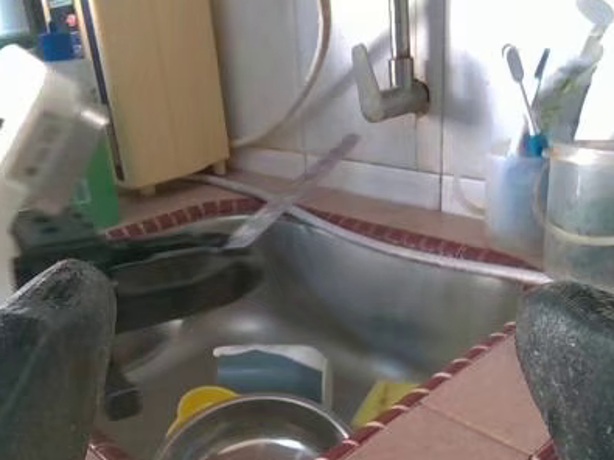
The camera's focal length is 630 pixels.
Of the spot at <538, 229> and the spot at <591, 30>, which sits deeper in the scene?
the spot at <538, 229>
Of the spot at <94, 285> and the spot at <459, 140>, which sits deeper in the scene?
the spot at <459, 140>
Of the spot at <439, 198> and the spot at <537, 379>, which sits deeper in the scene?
the spot at <439, 198>
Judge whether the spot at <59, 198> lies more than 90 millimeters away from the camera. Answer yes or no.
yes
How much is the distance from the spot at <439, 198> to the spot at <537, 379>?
about 536 millimeters
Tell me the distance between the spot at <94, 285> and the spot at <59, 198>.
about 144 millimeters
